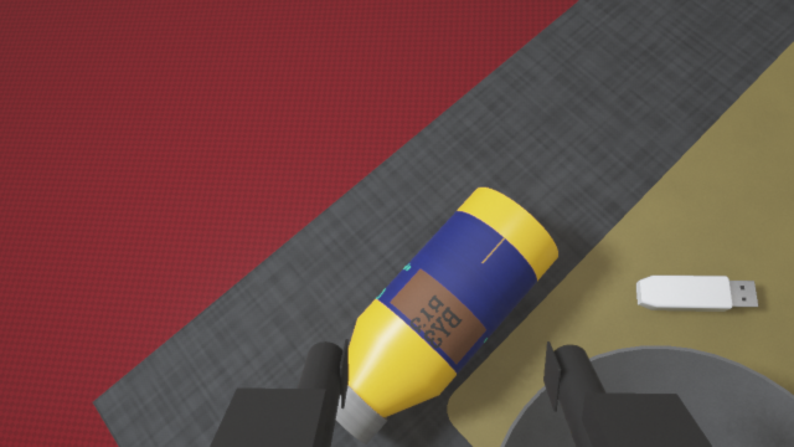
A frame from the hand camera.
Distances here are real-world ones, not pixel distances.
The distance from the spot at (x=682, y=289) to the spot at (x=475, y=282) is 10.0 centimetres.
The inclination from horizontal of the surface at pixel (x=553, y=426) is 48°.
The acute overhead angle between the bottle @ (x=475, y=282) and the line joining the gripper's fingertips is 48°.
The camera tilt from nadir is 21°.
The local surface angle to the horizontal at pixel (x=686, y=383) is 48°.
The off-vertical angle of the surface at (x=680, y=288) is 90°.
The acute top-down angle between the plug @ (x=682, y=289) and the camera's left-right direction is 3°.
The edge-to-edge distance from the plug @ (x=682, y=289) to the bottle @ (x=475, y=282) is 4.1 centimetres.
